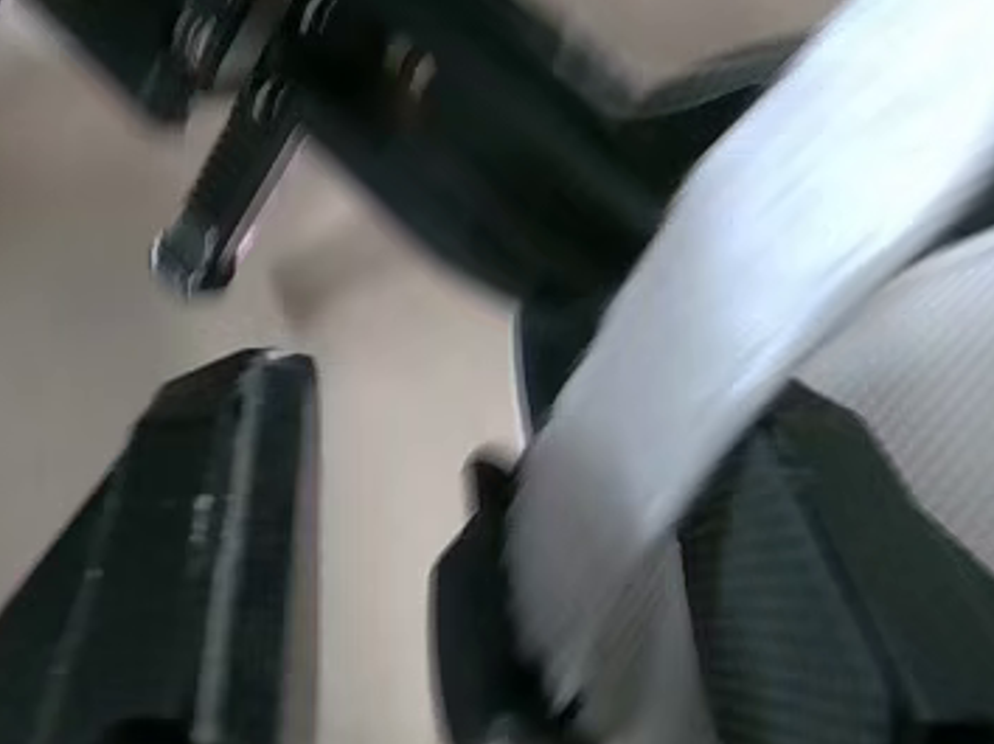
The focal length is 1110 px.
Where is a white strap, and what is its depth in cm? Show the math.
Pixel: (908, 102)
Edges: (793, 68), (976, 193)
Apparent size = sqrt((976 - 793)**2 + (193 - 68)**2) = 222 px
True size ~ 1.5 cm
Distance = focal length * true size / apparent size = 1110 * 1.5 / 222 = 7.5 cm
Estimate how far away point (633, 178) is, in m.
0.128
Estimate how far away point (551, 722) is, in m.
0.085
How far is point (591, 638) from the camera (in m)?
0.083
